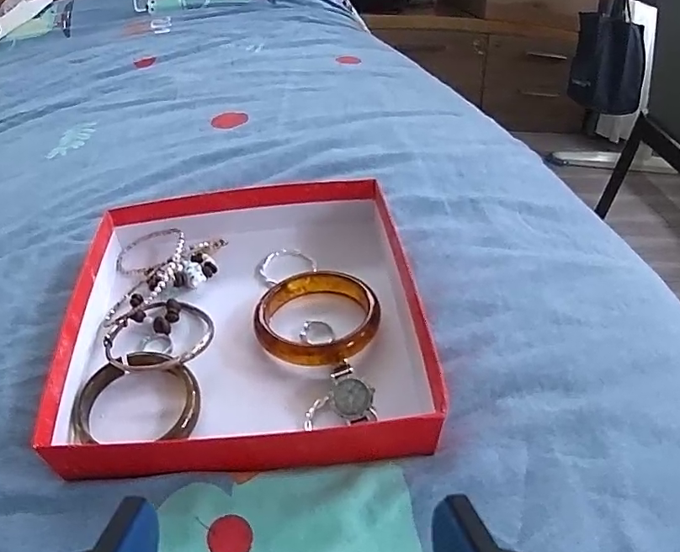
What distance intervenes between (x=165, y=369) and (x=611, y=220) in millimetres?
1428

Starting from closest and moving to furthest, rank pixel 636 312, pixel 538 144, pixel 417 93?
pixel 636 312
pixel 417 93
pixel 538 144

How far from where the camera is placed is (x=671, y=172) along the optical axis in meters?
1.66

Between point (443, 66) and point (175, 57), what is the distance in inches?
41.82

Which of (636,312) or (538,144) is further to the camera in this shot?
(538,144)

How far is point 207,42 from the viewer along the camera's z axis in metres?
0.91

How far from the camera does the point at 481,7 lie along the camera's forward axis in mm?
1535

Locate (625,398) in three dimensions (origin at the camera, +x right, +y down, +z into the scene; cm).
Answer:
(17.0, 6.4, 26.6)

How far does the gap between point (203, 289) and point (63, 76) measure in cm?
76.0

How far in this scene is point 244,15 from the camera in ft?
3.68

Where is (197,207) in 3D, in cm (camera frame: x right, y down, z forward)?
(-10.4, -5.3, 37.3)

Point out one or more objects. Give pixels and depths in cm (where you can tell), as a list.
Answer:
- brown bangle [135, 403]
- amber bangle [316, 319]
- red tray [238, 453]: 22.7 cm
- watch [352, 398]: 26.5 cm

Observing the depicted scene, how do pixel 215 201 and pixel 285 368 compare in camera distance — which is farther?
pixel 215 201

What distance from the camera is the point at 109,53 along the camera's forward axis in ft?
3.02

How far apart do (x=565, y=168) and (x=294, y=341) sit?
5.311 feet

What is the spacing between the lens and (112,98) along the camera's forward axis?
687 millimetres

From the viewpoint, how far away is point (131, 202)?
0.43 metres

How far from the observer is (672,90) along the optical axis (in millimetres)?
845
